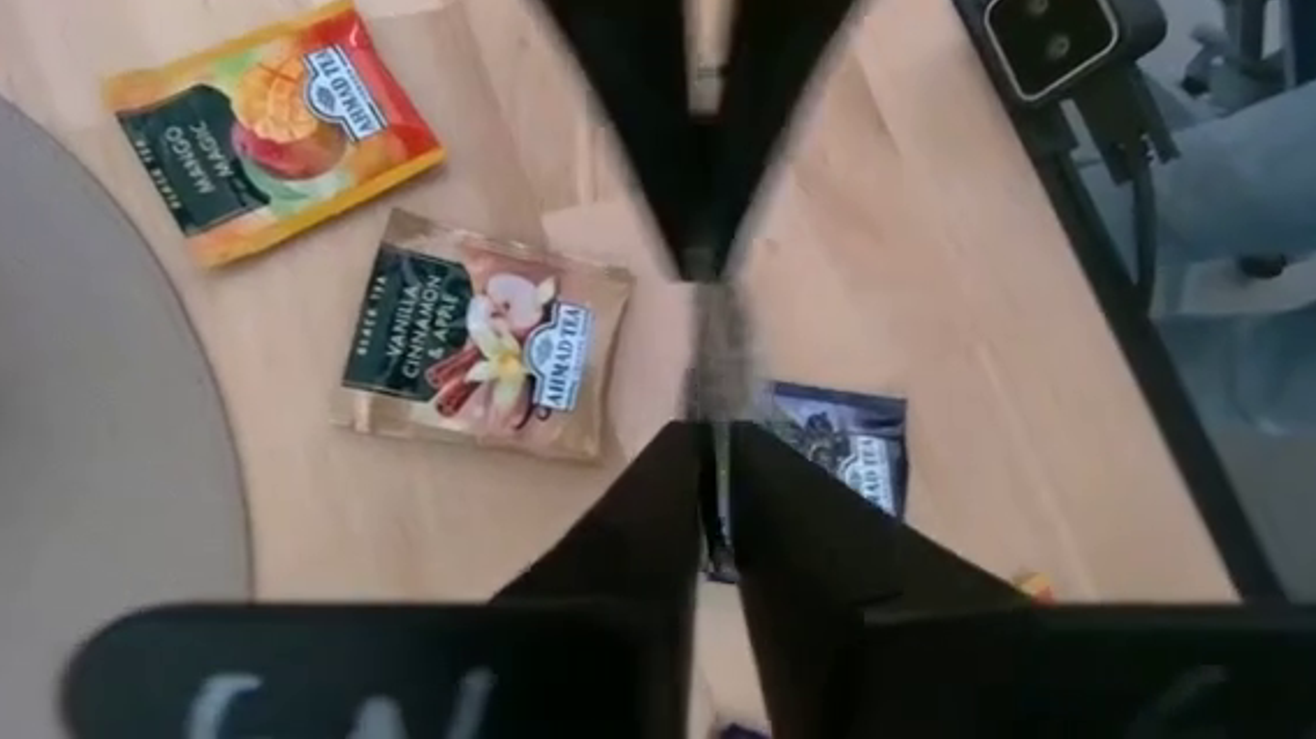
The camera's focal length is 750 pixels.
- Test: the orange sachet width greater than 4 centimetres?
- Yes
